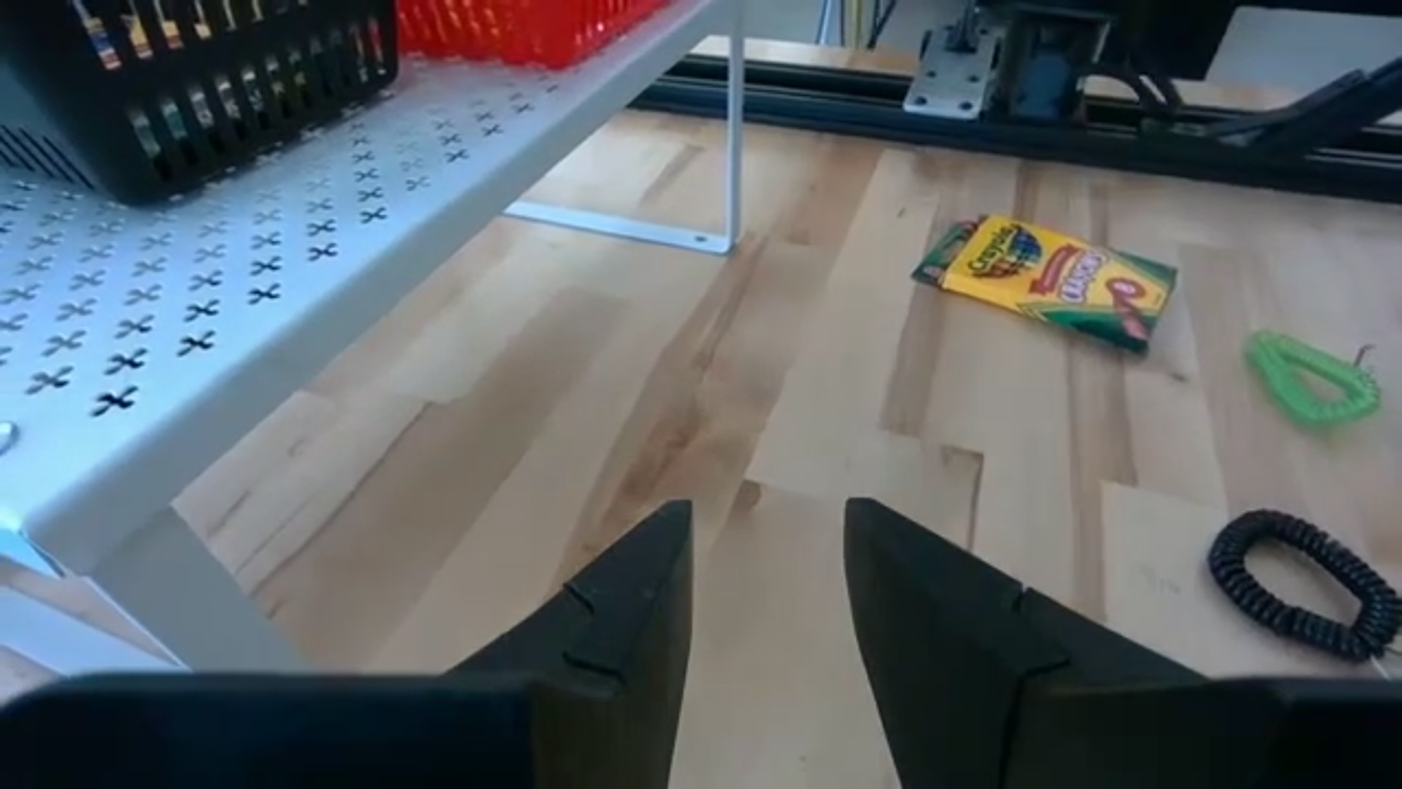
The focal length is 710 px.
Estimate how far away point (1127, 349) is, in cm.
32.3
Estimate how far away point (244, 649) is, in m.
0.137
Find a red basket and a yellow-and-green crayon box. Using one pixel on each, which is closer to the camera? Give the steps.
Red basket: at (454, 36), depth ≈ 22.3 cm
Yellow-and-green crayon box: at (1083, 286), depth ≈ 34.3 cm
Compare the depths: 22.3 < 34.3
Closer: red basket
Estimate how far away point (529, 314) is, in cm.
35.8
